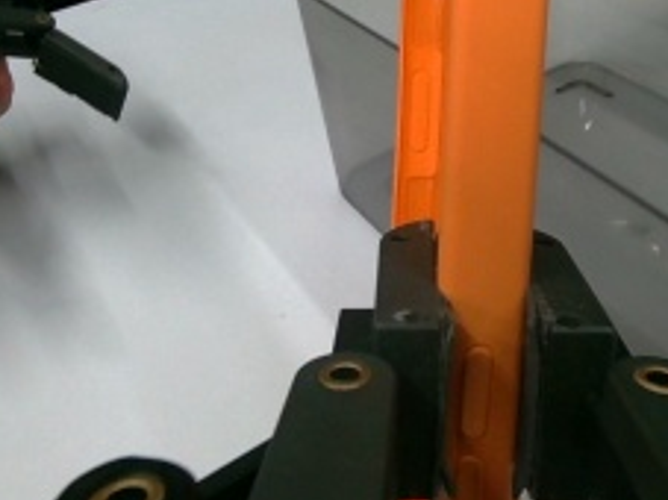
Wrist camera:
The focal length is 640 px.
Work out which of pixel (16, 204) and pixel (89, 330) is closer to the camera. pixel (89, 330)
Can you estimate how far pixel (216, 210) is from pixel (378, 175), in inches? 3.6
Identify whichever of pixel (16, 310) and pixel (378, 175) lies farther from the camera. pixel (16, 310)
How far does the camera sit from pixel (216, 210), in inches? 11.7
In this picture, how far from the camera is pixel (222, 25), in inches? 17.0
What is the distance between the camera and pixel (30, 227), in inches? 12.2
